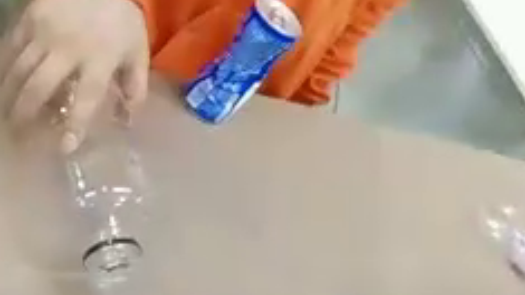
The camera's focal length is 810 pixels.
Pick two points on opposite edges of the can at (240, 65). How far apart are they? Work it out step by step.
True size ≈ 13.4 cm
Edges: (199, 117), (287, 7)
Size in the image = √((287 − 199)² + (117 − 7)²) = 141 px
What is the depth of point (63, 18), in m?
0.539
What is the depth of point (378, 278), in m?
0.814
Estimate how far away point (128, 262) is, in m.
0.610
